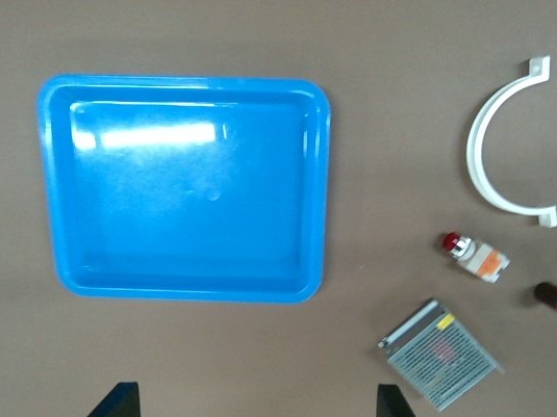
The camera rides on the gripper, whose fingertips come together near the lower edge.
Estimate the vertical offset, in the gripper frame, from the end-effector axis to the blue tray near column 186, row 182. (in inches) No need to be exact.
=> up by 5 in
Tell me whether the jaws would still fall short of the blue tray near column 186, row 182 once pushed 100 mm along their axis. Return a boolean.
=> true
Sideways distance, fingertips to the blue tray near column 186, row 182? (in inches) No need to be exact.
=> left by 4 in
